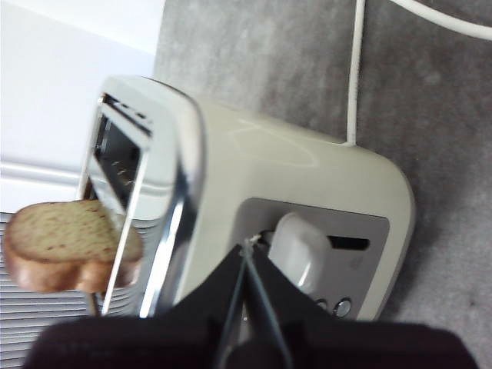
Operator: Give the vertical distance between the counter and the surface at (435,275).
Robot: 0.0 in
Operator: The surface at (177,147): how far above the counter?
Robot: 7.1 in
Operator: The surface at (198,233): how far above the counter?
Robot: 6.6 in
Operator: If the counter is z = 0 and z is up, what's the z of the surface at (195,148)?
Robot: 6.9 in
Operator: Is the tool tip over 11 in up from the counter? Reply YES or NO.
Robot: NO
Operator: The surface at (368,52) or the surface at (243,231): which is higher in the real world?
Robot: the surface at (243,231)
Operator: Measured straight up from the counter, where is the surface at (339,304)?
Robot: 2.7 in
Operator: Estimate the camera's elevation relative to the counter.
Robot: 9.2 in
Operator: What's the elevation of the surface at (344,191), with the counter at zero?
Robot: 3.4 in
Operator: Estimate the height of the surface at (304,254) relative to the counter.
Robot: 5.4 in
